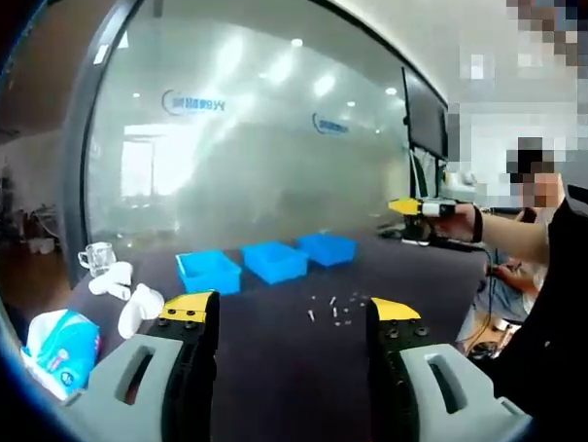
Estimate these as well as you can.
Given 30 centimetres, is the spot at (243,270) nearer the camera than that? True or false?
False

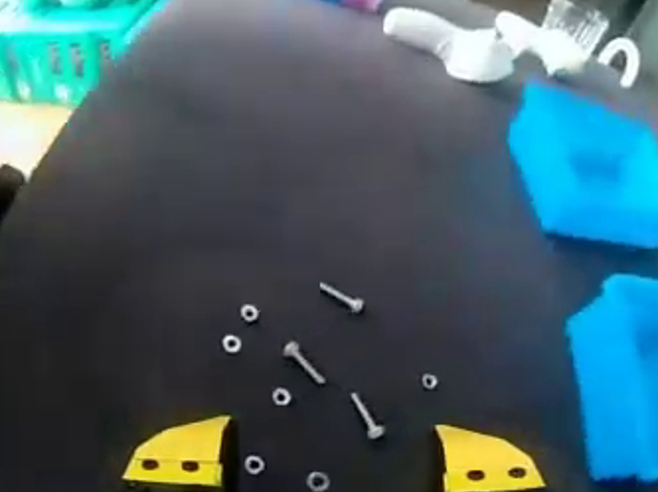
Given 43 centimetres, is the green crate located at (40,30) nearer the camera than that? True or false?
False

